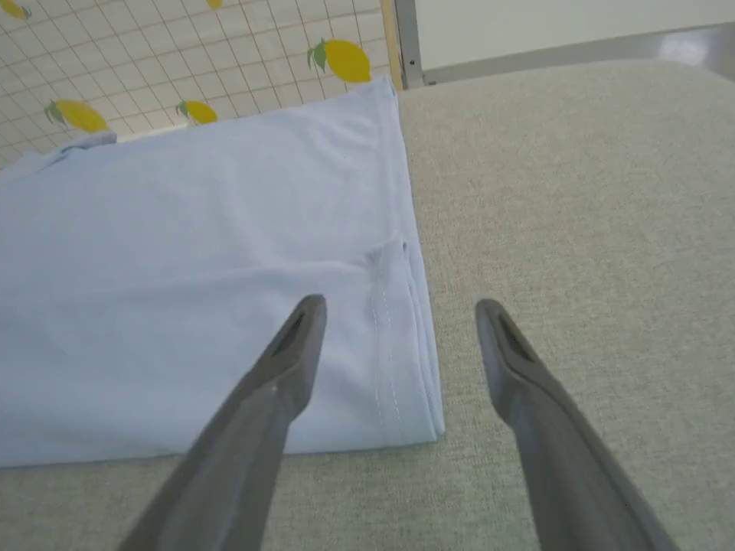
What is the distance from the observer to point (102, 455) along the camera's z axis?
16.5 cm

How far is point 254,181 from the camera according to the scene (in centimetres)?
27.0

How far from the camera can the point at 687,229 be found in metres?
0.18

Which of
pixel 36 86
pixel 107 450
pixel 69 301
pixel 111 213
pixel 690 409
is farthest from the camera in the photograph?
pixel 36 86

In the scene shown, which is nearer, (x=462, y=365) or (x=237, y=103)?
(x=462, y=365)

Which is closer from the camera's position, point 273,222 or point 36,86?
point 273,222

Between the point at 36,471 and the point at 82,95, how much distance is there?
915mm

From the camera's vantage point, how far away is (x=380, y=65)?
76.4 cm

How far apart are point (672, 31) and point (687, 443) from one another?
1.18 m

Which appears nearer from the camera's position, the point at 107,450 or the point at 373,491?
the point at 373,491

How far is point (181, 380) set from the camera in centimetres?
17.9

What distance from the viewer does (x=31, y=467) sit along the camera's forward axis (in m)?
0.17

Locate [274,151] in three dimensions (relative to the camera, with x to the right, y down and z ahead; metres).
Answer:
(-0.071, -0.095, 0.295)

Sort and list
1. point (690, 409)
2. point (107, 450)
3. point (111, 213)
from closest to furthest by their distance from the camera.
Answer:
point (690, 409), point (107, 450), point (111, 213)

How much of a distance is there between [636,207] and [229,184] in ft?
0.85

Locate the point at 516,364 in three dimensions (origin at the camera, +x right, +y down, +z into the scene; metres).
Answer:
(0.034, 0.020, 0.084)

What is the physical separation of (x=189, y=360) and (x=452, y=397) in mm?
124

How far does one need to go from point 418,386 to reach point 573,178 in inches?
6.42

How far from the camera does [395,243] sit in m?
0.20

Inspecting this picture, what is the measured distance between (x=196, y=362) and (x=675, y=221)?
25.4 cm

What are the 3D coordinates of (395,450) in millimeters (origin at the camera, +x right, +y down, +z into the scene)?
(11, 67, 145)

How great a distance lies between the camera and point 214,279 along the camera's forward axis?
211 millimetres

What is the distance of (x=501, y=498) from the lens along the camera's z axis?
13.0 centimetres
